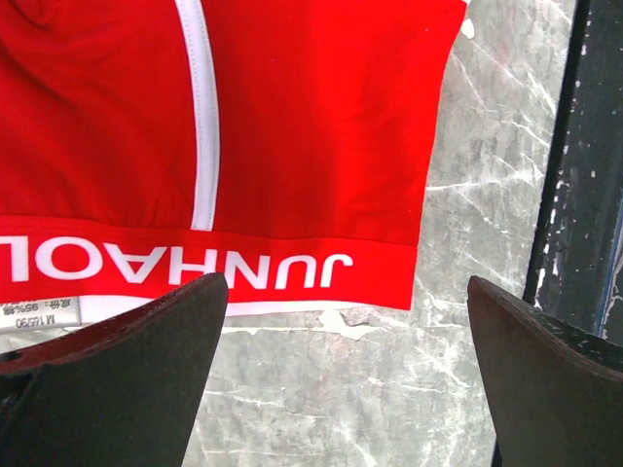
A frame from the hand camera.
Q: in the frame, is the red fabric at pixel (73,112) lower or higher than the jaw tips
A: The red fabric at pixel (73,112) is higher in the frame.
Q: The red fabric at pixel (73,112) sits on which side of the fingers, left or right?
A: Looks like left.
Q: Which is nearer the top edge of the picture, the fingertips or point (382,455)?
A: The fingertips are closer to the top edge than point (382,455).
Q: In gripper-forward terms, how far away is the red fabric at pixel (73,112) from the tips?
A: About 0.059 m.
